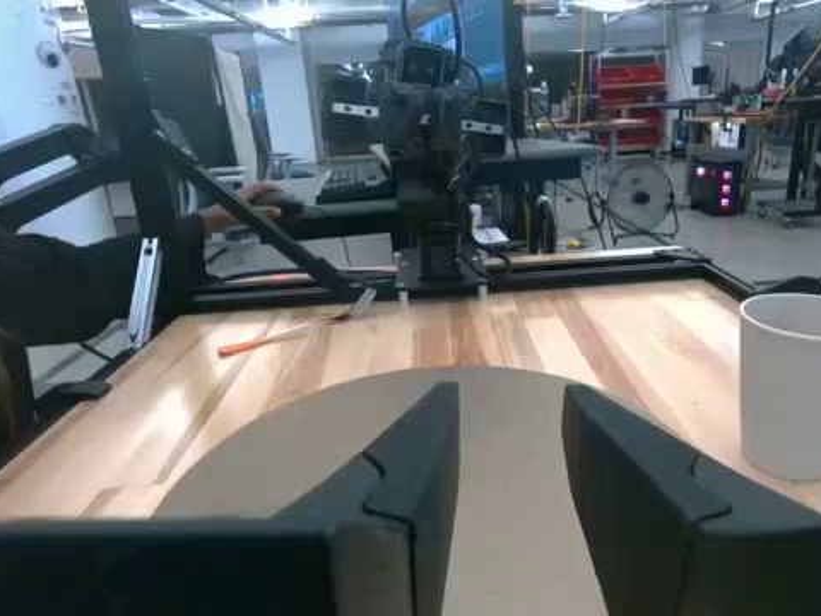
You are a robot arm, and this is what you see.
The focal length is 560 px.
Is a small leftward camera yaw a good way to centre the white cup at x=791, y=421?
=> no
Relative to the white cup, is the camera's pointing error a rightward one?
=> no
